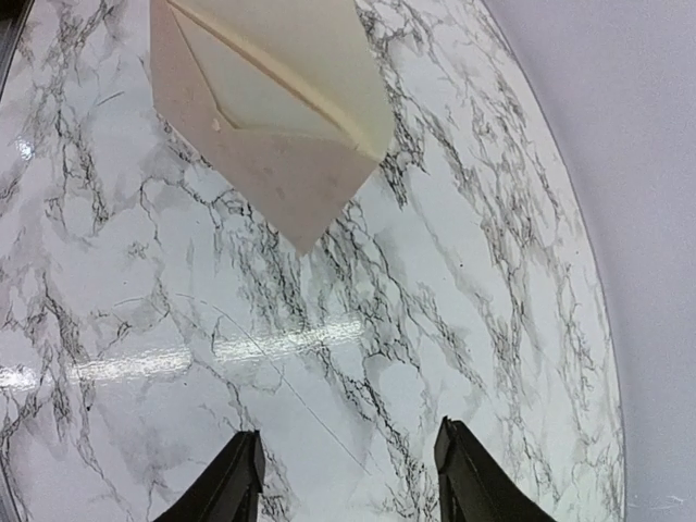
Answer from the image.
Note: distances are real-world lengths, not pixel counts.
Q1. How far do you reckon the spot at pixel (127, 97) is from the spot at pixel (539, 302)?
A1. approx 48.2 centimeters

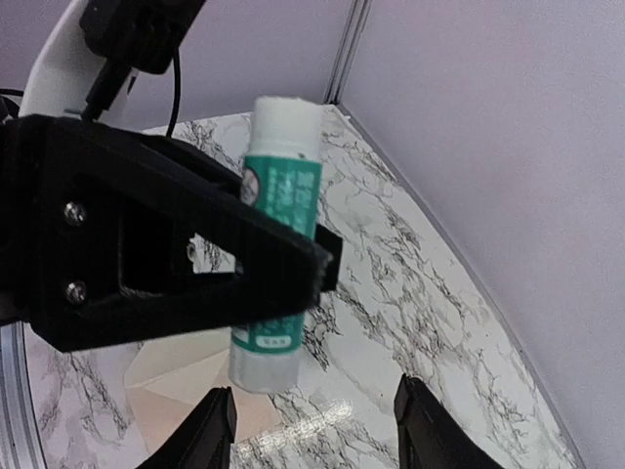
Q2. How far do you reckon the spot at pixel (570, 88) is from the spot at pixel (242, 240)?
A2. approx 51.2 centimeters

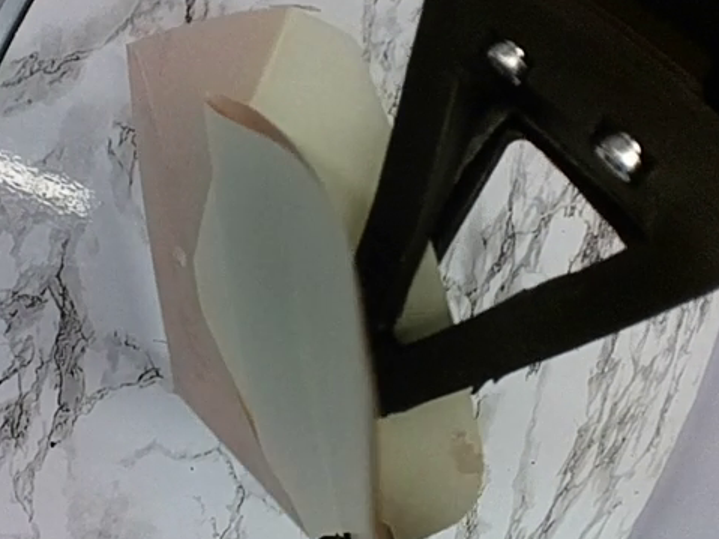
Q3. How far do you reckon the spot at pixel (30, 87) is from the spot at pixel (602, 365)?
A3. approx 45.3 centimeters

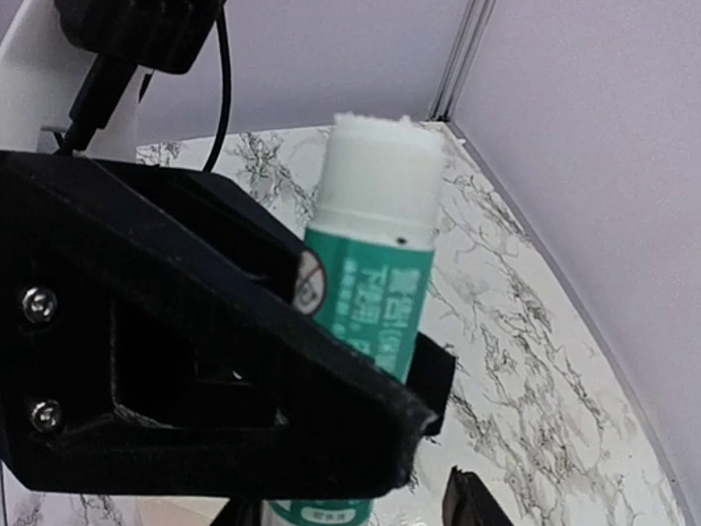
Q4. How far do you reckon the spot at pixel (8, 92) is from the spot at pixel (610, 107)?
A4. approx 61.8 centimeters

